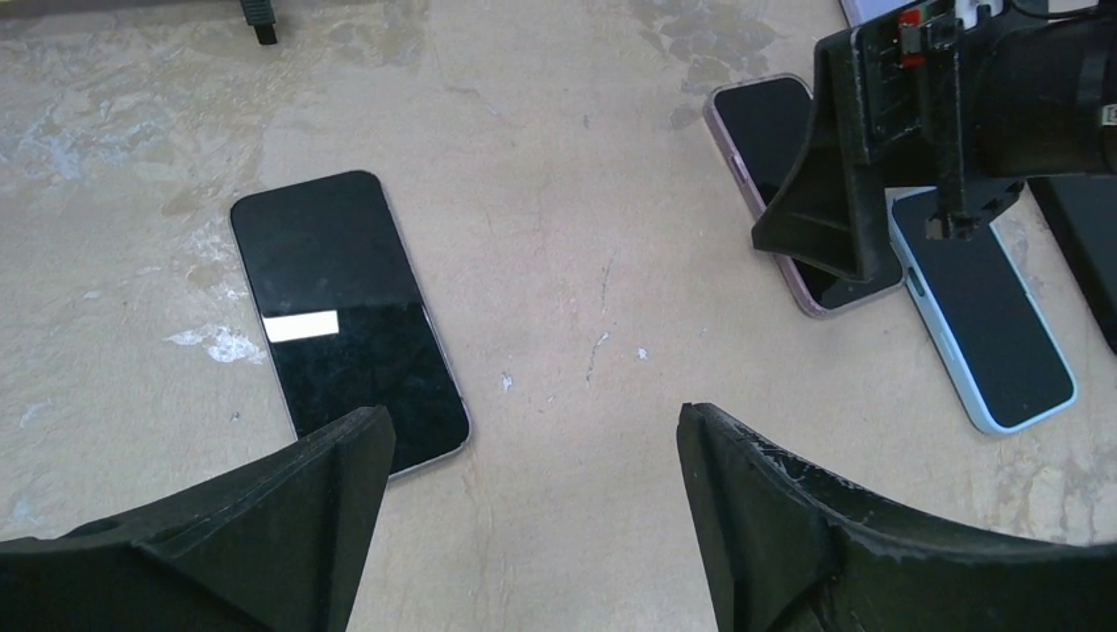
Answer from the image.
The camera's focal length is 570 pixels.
The black phone located at (x=354, y=348): how wide (mm)?
I'd estimate 68 mm.
Determine the length of the black phone located at (x=354, y=348). (Unit: mm)
It comes to about 143 mm.
Which is further off, the light blue phone located at (x=979, y=310) or the black phone located at (x=354, y=348)?
The light blue phone is further away.
